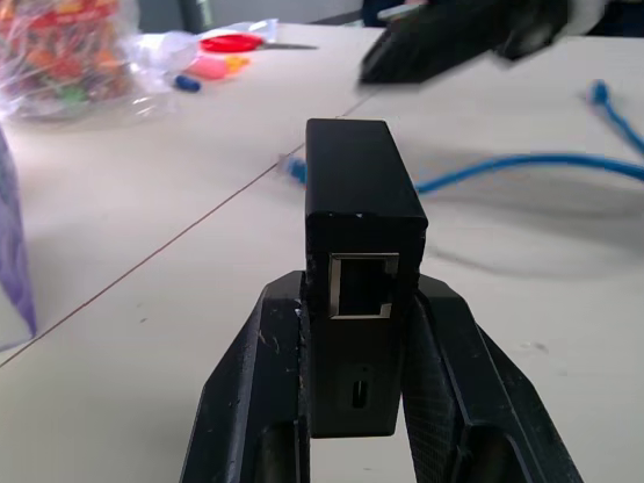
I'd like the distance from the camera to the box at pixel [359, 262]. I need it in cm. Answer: 7.8 cm
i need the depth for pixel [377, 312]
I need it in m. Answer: 0.081 m
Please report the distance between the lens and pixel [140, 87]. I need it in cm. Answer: 41.8 cm
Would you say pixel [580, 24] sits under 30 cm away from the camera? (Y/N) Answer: Y
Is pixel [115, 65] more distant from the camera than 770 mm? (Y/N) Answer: N
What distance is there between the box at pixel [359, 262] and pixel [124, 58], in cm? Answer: 41.2 cm
